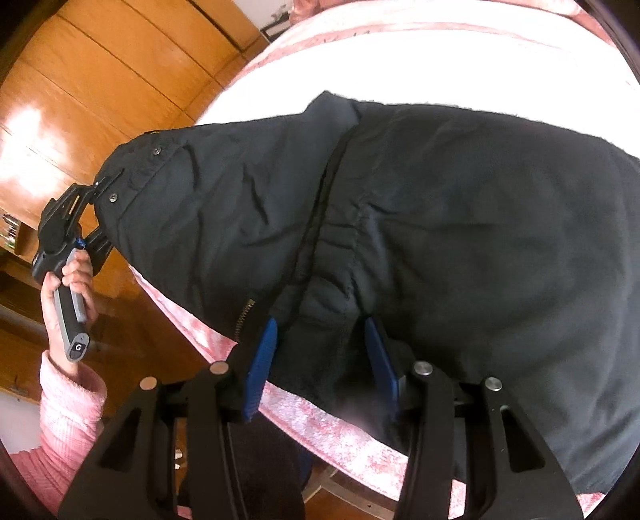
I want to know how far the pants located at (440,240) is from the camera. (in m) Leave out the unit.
0.129
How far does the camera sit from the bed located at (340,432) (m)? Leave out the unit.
0.132
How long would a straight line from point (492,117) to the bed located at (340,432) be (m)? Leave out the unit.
0.264
